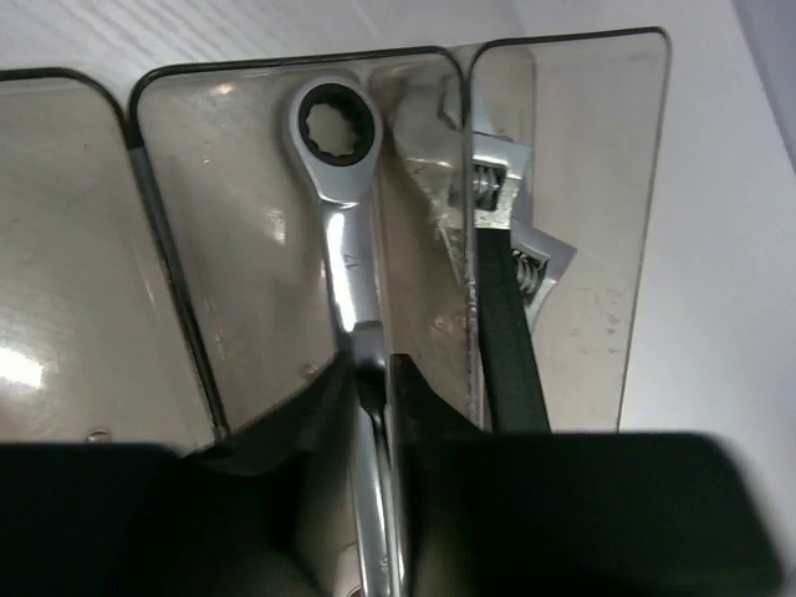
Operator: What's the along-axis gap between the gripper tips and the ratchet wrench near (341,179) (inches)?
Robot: 1.9 inches.
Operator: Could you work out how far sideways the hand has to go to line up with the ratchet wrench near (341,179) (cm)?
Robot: Left: 1.1 centimetres.
